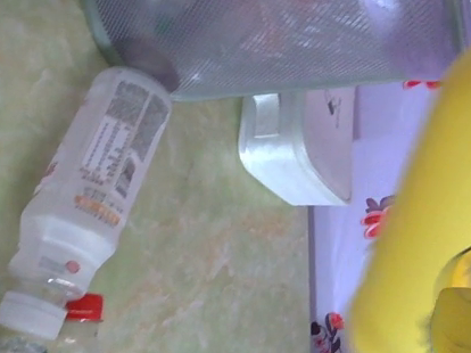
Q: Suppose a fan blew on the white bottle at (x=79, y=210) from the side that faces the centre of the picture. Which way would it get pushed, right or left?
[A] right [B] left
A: [B]
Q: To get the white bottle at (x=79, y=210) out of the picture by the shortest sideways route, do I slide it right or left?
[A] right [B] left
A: [B]
